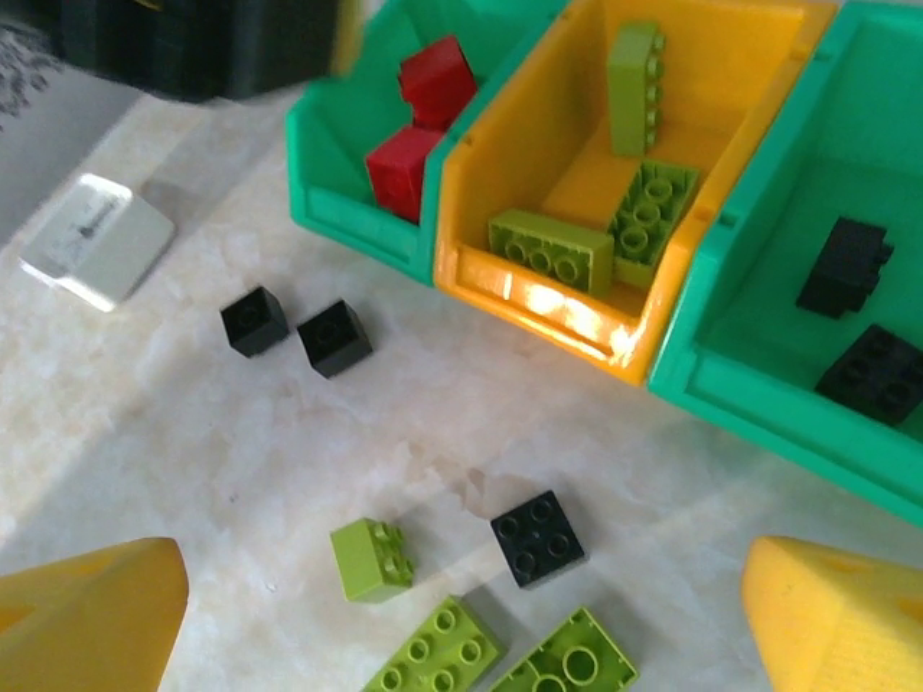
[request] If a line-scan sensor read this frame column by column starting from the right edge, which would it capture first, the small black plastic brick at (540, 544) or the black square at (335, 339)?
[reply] The small black plastic brick.
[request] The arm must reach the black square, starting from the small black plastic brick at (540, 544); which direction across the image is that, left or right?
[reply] Left.
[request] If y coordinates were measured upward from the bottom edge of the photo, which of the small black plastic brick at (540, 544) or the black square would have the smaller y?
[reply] The small black plastic brick.
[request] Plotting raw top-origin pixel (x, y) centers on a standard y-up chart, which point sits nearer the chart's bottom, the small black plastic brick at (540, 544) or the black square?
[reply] The black square.
